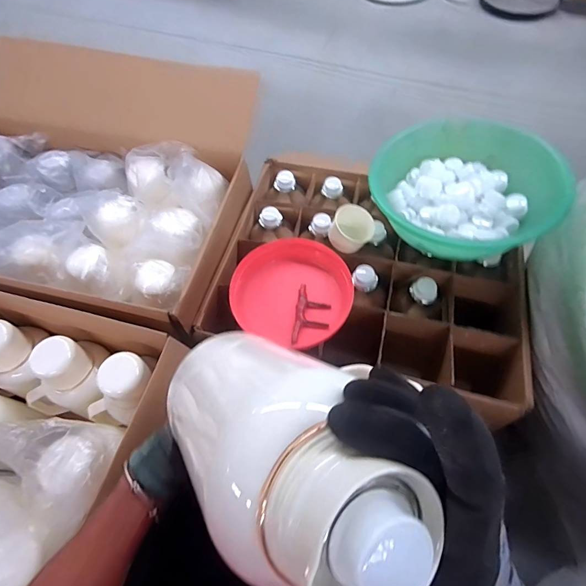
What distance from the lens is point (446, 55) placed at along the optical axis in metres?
1.81

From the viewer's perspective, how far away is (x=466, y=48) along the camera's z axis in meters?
1.80

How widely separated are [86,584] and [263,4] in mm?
2513

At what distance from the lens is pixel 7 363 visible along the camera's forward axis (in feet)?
2.28

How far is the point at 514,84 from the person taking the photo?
1.66 m

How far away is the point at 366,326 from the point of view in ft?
2.33

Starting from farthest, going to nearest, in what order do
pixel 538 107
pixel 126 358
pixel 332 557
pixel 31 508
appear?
pixel 538 107
pixel 126 358
pixel 31 508
pixel 332 557

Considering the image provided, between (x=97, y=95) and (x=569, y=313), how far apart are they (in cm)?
124.9

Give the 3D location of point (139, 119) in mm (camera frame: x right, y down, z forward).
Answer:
(-481, -543, 1154)

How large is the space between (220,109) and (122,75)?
0.30 metres

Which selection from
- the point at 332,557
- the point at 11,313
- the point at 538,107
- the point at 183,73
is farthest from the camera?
the point at 538,107

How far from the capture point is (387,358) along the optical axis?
41.60 inches

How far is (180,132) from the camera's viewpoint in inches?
48.22

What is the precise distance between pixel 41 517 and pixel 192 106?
114.7 cm

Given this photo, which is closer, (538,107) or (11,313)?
(11,313)

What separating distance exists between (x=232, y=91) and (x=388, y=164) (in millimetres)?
683

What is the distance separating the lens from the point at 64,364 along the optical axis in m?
0.65

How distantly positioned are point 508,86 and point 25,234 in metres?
1.94

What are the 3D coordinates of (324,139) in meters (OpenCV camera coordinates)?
(0.136, -0.657, 1.583)

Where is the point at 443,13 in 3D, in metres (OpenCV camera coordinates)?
(0.776, -1.437, 1.896)

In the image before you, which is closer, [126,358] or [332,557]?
[332,557]

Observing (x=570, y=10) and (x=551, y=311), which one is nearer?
(x=551, y=311)

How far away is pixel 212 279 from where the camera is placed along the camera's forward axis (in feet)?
2.51
